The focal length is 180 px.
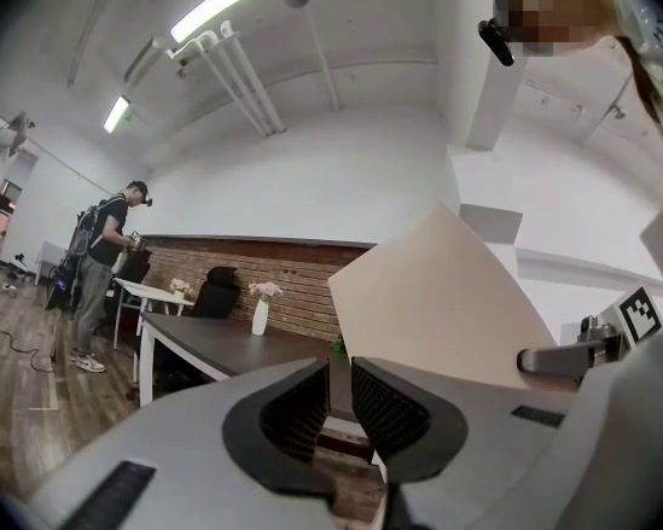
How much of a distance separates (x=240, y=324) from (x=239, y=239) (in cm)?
84.0

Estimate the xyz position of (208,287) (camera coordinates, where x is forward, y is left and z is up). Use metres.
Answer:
(1.519, 1.143, -0.213)

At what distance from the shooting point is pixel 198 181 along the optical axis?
83.73 inches

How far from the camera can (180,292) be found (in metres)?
1.627

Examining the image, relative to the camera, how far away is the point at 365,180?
1.343 m

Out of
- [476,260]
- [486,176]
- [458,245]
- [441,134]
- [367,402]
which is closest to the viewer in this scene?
[367,402]

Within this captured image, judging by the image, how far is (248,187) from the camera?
1.719 meters

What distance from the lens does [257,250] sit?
161.4 centimetres

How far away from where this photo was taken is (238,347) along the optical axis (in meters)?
0.667

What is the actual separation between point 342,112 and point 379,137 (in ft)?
2.258

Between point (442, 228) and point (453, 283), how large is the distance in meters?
0.090

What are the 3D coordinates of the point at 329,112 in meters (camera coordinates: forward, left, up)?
(1.777, 0.048, 1.794)

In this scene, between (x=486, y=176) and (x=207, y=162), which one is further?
(x=207, y=162)

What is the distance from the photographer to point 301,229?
1.368 meters

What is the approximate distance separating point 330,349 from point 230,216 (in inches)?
60.99

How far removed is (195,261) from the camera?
73.38 inches

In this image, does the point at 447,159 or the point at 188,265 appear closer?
the point at 447,159

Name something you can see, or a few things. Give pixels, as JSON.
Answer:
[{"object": "beige slab", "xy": [436, 307]}]
